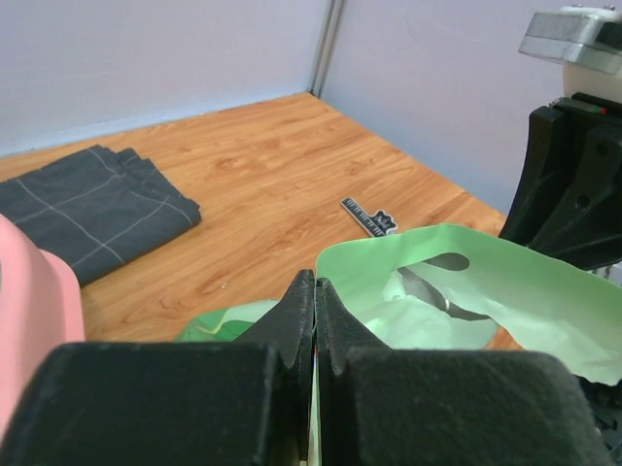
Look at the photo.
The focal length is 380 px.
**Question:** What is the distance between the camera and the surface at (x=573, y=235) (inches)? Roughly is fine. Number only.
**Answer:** 10

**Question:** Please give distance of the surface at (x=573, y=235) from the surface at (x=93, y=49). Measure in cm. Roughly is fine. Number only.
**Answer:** 63

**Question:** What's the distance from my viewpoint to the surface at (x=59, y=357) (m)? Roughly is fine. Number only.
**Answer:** 0.03

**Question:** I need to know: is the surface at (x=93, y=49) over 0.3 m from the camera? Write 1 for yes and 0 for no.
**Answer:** 1

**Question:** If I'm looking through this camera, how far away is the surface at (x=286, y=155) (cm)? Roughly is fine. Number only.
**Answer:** 69

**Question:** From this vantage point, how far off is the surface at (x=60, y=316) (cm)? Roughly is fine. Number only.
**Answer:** 29

